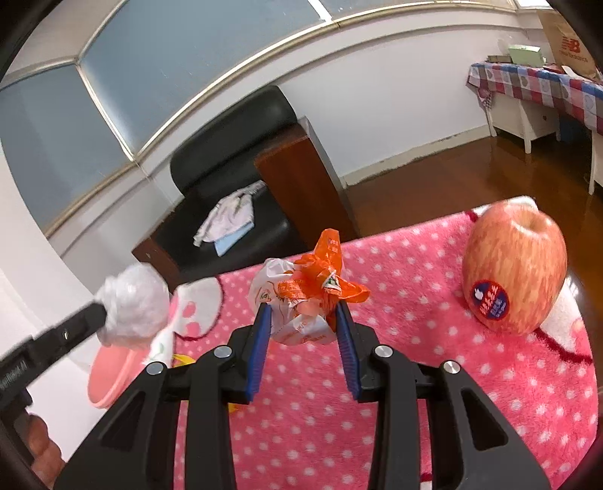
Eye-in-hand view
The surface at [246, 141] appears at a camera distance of 110 cm.
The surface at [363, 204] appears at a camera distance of 126 cm.
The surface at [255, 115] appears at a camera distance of 104 cm.
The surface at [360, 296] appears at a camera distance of 13 cm.
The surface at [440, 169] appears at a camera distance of 113 cm.
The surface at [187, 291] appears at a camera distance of 36 cm.
